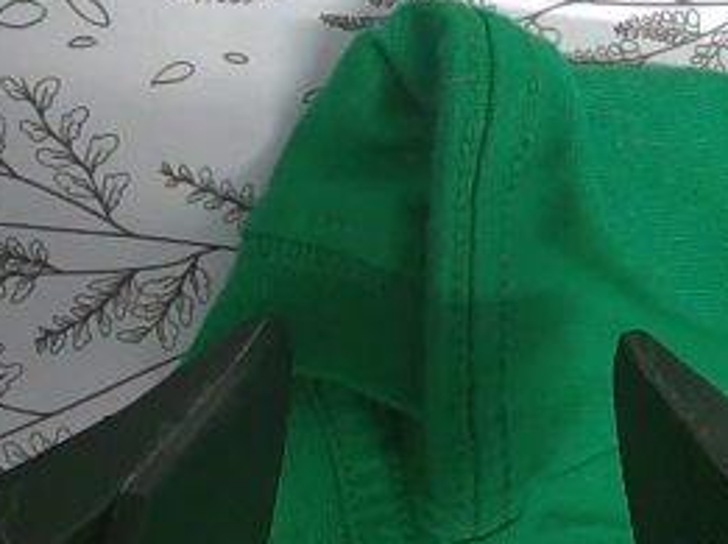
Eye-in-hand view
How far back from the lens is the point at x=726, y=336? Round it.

about 17 cm

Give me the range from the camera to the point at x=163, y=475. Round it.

about 9 cm

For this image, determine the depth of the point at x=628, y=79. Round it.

about 16 cm

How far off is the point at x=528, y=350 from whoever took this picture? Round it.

about 16 cm

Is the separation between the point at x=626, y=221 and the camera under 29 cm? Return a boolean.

true

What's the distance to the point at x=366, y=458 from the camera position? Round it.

about 17 cm

